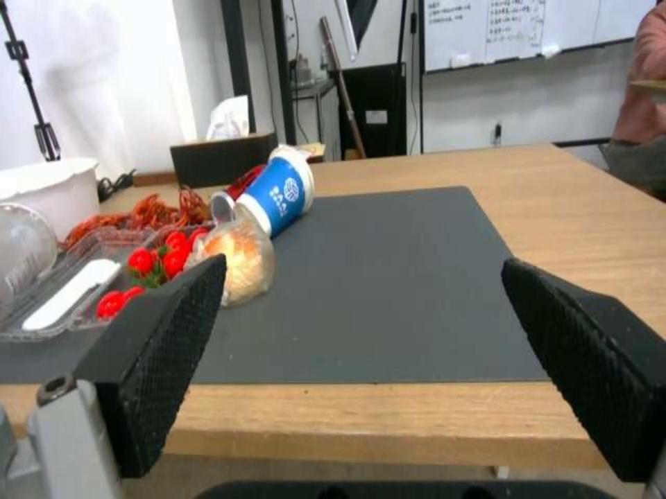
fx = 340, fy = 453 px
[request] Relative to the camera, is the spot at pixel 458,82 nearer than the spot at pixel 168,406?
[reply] no
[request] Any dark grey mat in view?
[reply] yes
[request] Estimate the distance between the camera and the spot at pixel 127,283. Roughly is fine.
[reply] It's roughly 385 mm from the lens.
